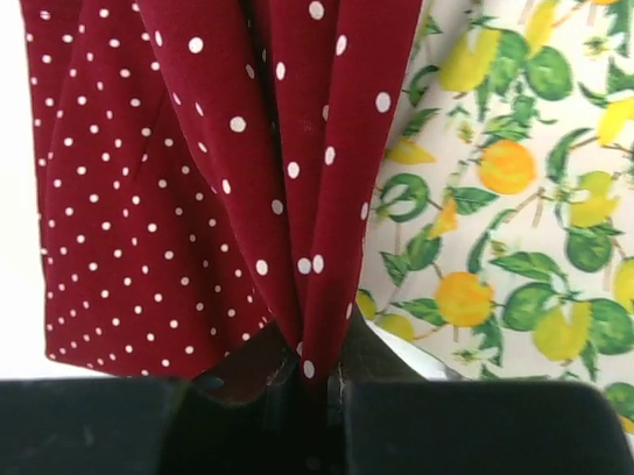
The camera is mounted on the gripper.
depth at the cream fruit-print skirt seen at (547,185) (inches)	6.8
sensor-to-point (619,347) distance (inches)	6.9
3D distance between point (11,253) and the cream fruit-print skirt seen at (547,185) (inches)	9.9
camera-nearest of point (148,327) and point (11,253)	point (148,327)
point (205,349) observed depth (inches)	7.5
closest to lens, point (146,470) or point (590,222)	point (146,470)
point (154,108) depth estimate (inches)	7.5
